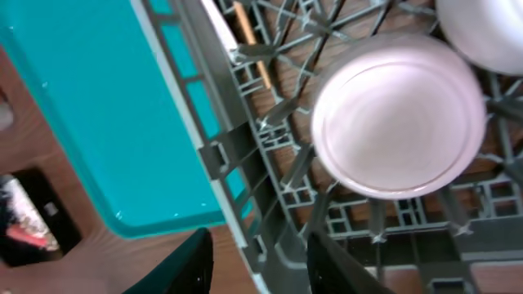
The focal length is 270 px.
### how much further forward from fingertips to the bowl at pixel [399, 114]
A: 1.2 in
B: 3.2 in
C: 0.7 in
D: 1.9 in
B: 3.2 in

### Give the lateral move that would center the gripper on the bowl at pixel [399, 114].
A: 3.3 in right
B: 3.3 in left
A: 3.3 in right

